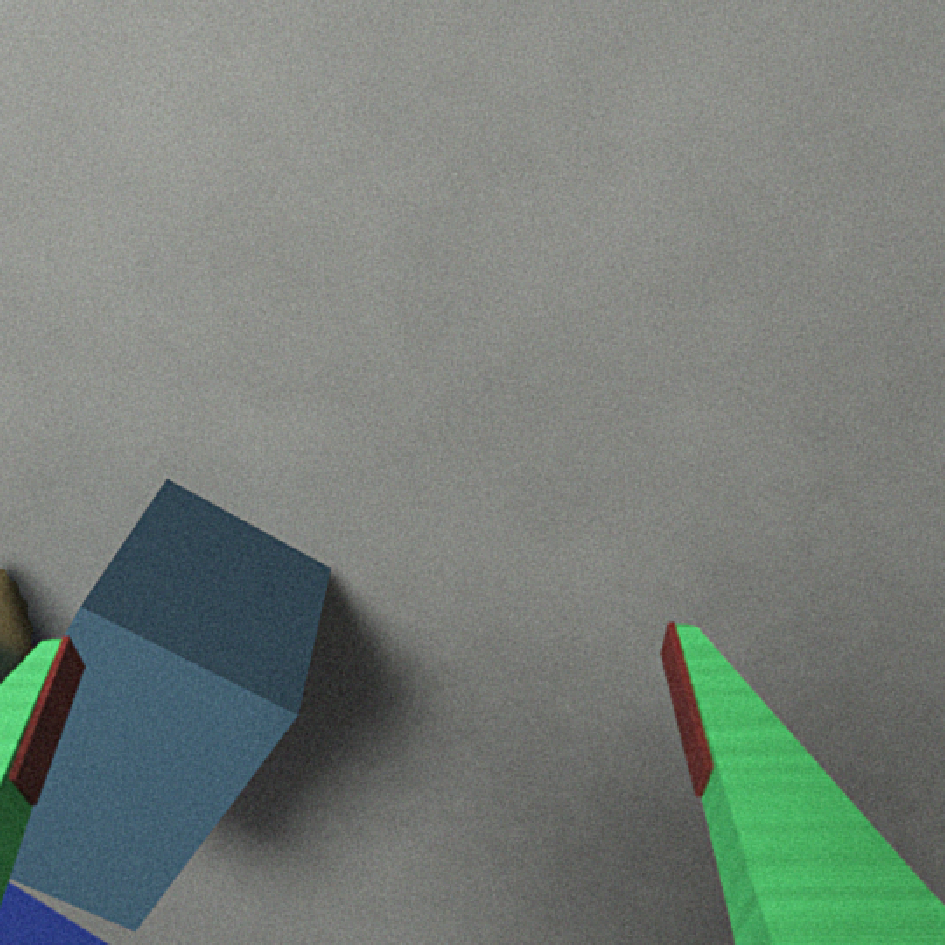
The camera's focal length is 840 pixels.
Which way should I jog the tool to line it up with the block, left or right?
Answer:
Left
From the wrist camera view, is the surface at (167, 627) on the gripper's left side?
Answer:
Yes
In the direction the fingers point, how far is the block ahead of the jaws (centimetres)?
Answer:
4.3 cm
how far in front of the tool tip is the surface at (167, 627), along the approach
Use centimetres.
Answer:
5.5 cm
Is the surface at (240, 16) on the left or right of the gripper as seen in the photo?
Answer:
Left
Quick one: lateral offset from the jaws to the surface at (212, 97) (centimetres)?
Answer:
Left 4.6 cm
